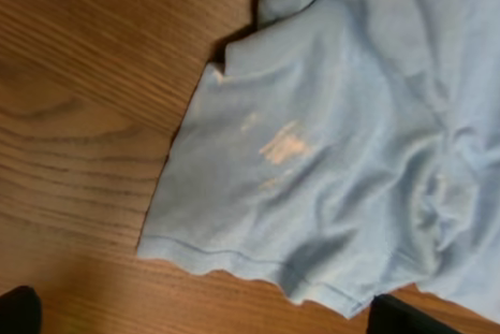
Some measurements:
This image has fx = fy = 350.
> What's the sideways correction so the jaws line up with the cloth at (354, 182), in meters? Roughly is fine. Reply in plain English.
Lining my fingers up with the cloth at (354, 182) takes a sideways move of 0.08 m right.
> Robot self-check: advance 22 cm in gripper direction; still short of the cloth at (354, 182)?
No
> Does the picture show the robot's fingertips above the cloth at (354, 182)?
No.
